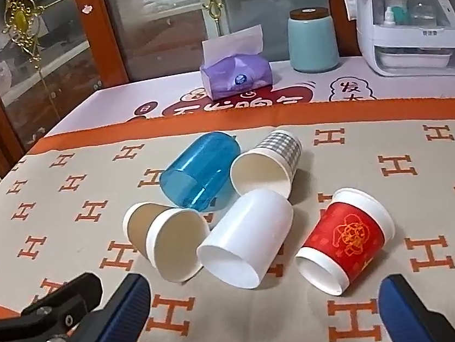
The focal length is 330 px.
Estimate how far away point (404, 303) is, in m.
0.10
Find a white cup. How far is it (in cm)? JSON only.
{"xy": [250, 239], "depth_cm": 28.9}
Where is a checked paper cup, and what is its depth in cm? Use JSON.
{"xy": [268, 166], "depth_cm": 36.4}
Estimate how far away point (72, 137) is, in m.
0.66
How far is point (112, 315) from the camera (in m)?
0.09
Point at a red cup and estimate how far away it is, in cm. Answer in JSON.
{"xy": [345, 240], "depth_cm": 26.5}
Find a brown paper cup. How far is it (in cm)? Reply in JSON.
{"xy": [168, 238], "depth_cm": 30.0}
